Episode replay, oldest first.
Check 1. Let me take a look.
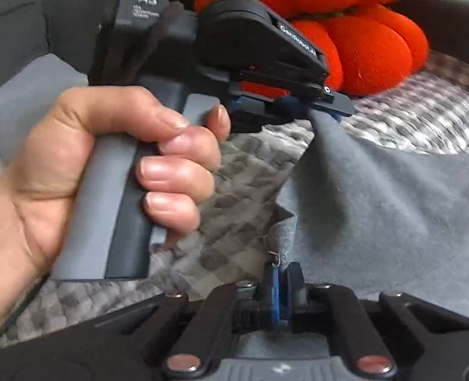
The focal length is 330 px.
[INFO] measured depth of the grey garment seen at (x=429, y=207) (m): 0.182
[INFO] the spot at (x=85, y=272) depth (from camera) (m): 0.132
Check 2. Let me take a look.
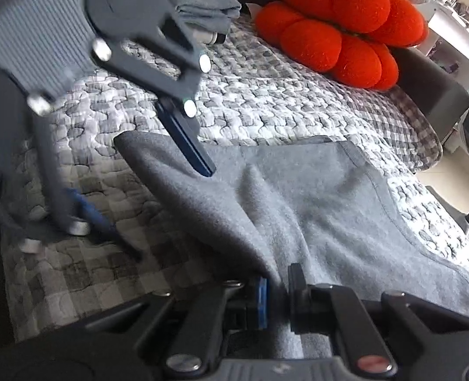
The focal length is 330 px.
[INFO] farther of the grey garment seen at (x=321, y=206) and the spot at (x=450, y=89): spot at (x=450, y=89)
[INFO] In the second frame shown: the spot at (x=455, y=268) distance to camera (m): 0.263
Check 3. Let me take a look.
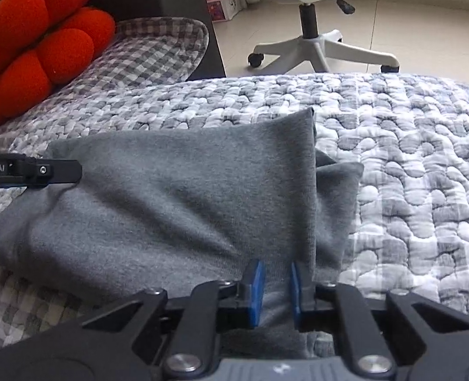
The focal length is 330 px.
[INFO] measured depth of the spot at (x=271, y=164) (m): 0.195
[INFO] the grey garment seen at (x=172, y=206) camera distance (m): 0.197
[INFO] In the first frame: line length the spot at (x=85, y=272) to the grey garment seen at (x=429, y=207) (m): 0.200
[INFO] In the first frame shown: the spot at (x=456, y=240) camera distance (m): 0.160
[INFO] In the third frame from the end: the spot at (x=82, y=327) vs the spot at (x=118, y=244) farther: spot at (x=118, y=244)
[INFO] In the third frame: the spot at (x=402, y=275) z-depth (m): 0.159
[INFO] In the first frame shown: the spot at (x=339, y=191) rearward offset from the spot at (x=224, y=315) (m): 0.103
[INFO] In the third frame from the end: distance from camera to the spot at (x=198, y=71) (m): 0.161
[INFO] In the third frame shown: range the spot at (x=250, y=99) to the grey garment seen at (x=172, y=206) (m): 0.174
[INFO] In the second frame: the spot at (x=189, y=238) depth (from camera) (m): 0.233
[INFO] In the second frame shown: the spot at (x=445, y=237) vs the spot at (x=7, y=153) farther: spot at (x=445, y=237)
